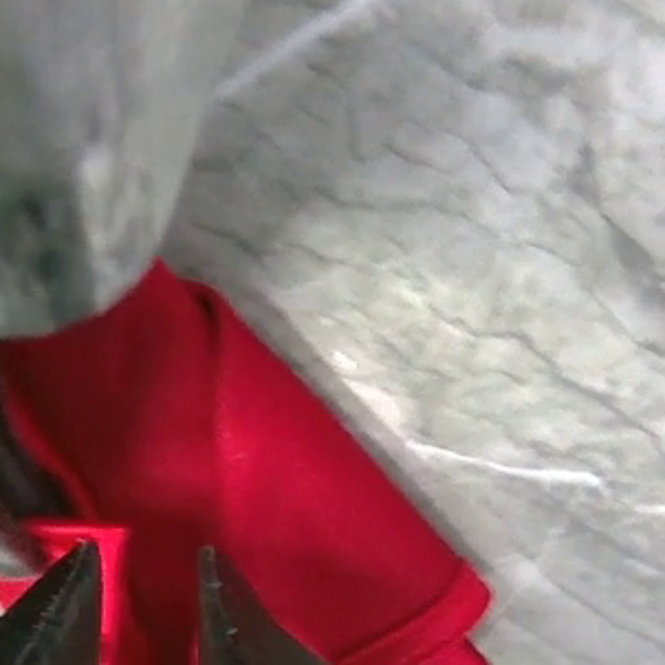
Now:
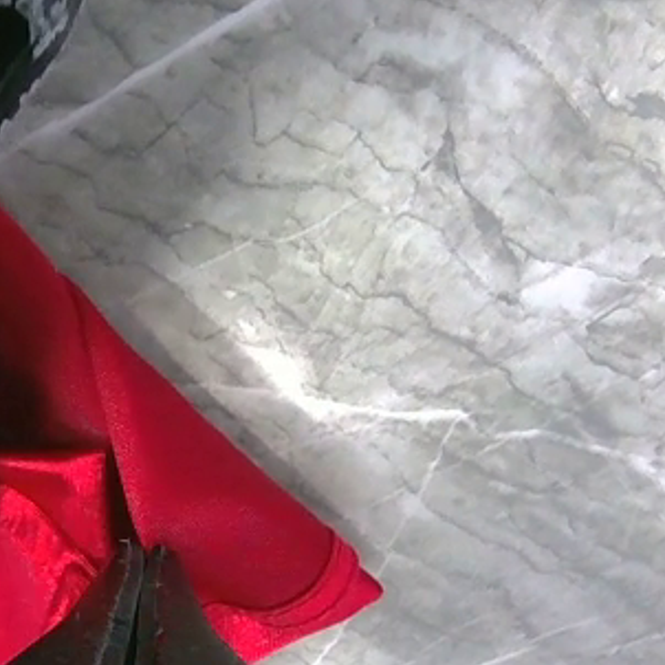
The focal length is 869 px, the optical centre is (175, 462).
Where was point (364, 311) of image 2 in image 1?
[477, 352]
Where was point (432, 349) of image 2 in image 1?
[559, 400]
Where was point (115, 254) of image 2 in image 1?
[208, 272]
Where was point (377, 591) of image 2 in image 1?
[481, 662]
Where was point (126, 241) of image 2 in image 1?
[219, 259]
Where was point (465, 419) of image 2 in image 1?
[598, 485]
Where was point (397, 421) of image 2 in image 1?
[513, 478]
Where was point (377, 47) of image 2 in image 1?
[498, 45]
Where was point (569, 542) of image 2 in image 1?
out of view
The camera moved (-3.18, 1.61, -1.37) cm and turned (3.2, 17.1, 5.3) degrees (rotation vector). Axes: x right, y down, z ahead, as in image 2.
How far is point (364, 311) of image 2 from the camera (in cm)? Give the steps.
Match in image 1: (477, 352)
Lens distortion: small
With the camera's turn undone = (477, 352) rotated by (-3.2, -17.1, -5.3) degrees = (197, 392)
Disparity in x = 197 − 364 = -167 px
Pixels from centre = 197 − 175 = 22 px
Depth = (focal length × move right − pixels from centre × move ahead) ÷ disparity = (869 × (-3.18) − 22 × (-1.37)) ÷ (-167) = (-2763.42 − (-30.14)) ÷ (-167) = -2733.28 ÷ (-167) = 16.4 cm
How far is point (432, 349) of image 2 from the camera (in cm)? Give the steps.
Match in image 1: (559, 400)
Lens distortion: small
With the camera's turn undone = (559, 400) rotated by (-3.2, -17.1, -5.3) degrees = (273, 431)
Disparity in x = 273 − 432 = -159 px
Pixels from centre = 273 − 175 = 98 px
Depth = (focal length × move right − pixels from centre × move ahead) ÷ disparity = (869 × (-3.18) − 98 × (-1.37)) ÷ (-159) = (-2763.42 − (-134.26)) ÷ (-159) = -2629.16 ÷ (-159) = 16.5 cm
